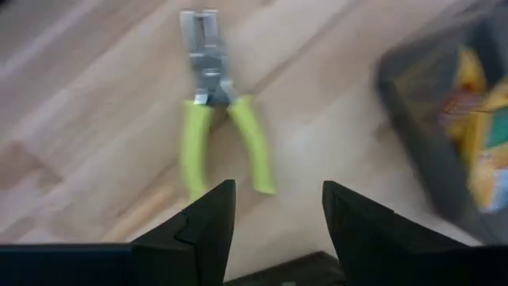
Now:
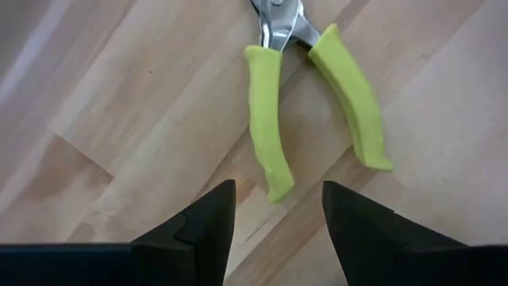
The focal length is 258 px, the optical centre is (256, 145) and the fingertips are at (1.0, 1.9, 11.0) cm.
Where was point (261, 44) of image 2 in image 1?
[194, 101]
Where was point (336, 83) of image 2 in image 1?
[244, 132]
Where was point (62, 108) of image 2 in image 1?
[26, 119]
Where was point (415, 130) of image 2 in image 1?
[294, 169]
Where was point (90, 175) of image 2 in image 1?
[40, 177]
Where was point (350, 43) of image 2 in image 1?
[256, 107]
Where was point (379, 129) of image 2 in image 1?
[268, 167]
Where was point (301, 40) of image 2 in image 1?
[222, 101]
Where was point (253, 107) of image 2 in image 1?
[183, 141]
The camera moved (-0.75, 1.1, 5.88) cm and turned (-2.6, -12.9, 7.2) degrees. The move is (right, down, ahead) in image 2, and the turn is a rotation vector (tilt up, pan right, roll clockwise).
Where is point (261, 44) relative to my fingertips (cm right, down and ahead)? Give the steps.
Match in image 1: (194, 101)
Lens distortion: small
With the camera's turn undone = (194, 101) rotated by (2.6, 12.9, -7.2) degrees = (247, 95)
Disparity in y = 95 − 44 = 51 px
Pixels from centre = 95 − 145 = -50 px
Depth = (focal length × move down − pixels from centre × move ahead) / disparity = (258 × 1.1 − (-50) × 5.88) / 51 = (283.8 − (-294)) / 51 = 577.8 / 51 = 11.3 cm
Right of the camera = (x − centre x) × depth / focal length = (261 − 256) × 11.3 / 258 = 0.2 cm
Down from the camera = (y − centre y) × depth / focal length = (44 − 145) × 11.3 / 258 = -4.4 cm
From the fingertips = (right, down, depth) − fingertips = (0.2, -4.4, 11.3) − (1.0, 1.9, 11.0) = (-0.8, -6.3, 0.3) cm
Between the fingers? no
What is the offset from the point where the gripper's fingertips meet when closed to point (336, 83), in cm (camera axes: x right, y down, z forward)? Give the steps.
Match in image 1: (244, 132)
Lens distortion: small
With the camera's turn undone = (244, 132) rotated by (2.6, 12.9, -7.2) degrees = (300, 118)
Disparity in x = 300 − 336 = -36 px
Pixels from centre = 300 − 256 = 44 px
Depth = (focal length × move right − pixels from centre × move ahead) / disparity = (258 × (-0.75) − 44 × 5.88) / (-36) = (-193.5 − 258.72) / (-36) = -452.22 / (-36) = 12.6 cm
Right of the camera = (x − centre x) × depth / focal length = (336 − 256) × 12.6 / 258 = 3.9 cm
Down from the camera = (y − centre y) × depth / focal length = (83 − 145) × 12.6 / 258 = -3.0 cm
From the fingertips = (right, down, depth) − fingertips = (3.9, -3.0, 12.6) − (1.0, 1.9, 11.0) = (2.9, -4.9, 1.6) cm
Between the fingers? no
